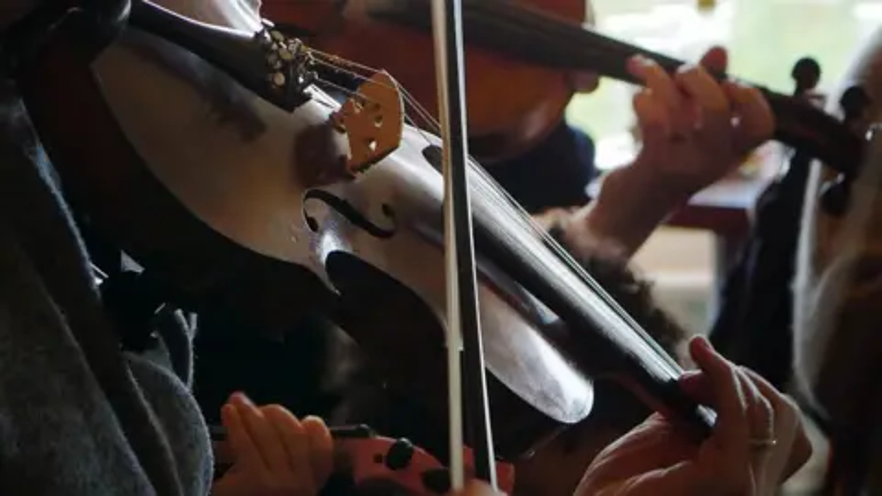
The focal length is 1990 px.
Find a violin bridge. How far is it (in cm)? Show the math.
Position in the image: (372, 122)
Edge pixels: (353, 175), (386, 72)
Span in the image = √((386 − 353)² + (175 − 72)²) = 108 px
True span ≈ 4.4 cm
Depth = focal length × true span / span in the image = 1990 × 4.4 / 108 = 81.1 cm
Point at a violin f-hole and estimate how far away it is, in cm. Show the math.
Position in the image: (348, 214)
Edge pixels: (304, 201), (395, 228)
Span in the image = √((395 − 304)² + (228 − 201)²) = 95 px
True span ≈ 4.1 cm
Depth = focal length × true span / span in the image = 1990 × 4.1 / 95 = 85.9 cm
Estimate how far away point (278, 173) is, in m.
0.796
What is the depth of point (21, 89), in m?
0.712
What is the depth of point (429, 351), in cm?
82.4
